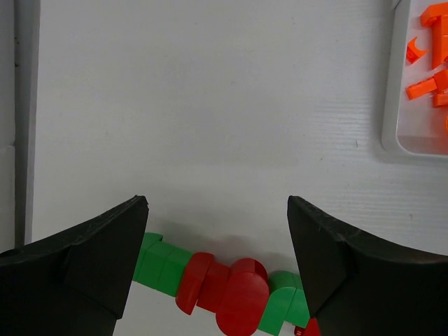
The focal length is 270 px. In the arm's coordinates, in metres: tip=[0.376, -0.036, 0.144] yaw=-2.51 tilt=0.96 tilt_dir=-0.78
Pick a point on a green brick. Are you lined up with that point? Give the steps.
Green brick: at (179, 257)
Spot straight below the gripper: (250, 194)
Gap right in the picture ≈ -0.062 m
Gap up in the picture ≈ -0.058 m
Picture right, in the arm's axes = (cos(yaw), sin(yaw)) = (cos(-2.51), sin(-2.51)) = (-0.807, -0.590)
Picture up, in the arm's axes = (-sin(yaw), cos(yaw)) = (0.590, -0.807)
Move = gap right * picture right + gap up * picture up = -0.062 * (-0.807, -0.590) + (-0.058) * (0.590, -0.807) = (0.016, 0.083) m
Target = tip + move = (0.376, -0.036) + (0.016, 0.083) = (0.392, 0.047) m
Length of the move = sqrt(0.016^2 + 0.083^2) = 0.085 m
Lined up (within 0.02 m)? 0.085 >= 0.02, so no
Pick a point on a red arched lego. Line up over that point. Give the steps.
Red arched lego: at (240, 311)
Spot straight below the gripper: (250, 194)
Gap right in the picture ≈ -0.004 m
Gap up in the picture ≈ -0.101 m
Picture right, in the arm's axes = (cos(yaw), sin(yaw)) = (cos(-2.51), sin(-2.51)) = (-0.807, -0.590)
Picture up, in the arm's axes = (-sin(yaw), cos(yaw)) = (0.590, -0.807)
Move = gap right * picture right + gap up * picture up = -0.004 * (-0.807, -0.590) + (-0.101) * (0.590, -0.807) = (-0.056, 0.084) m
Target = tip + move = (0.376, -0.036) + (-0.056, 0.084) = (0.320, 0.048) m
Length of the move = sqrt((-0.056)^2 + 0.084^2) = 0.101 m
Lined up before moving (within 0.02 m)? 0.101 >= 0.02, so no
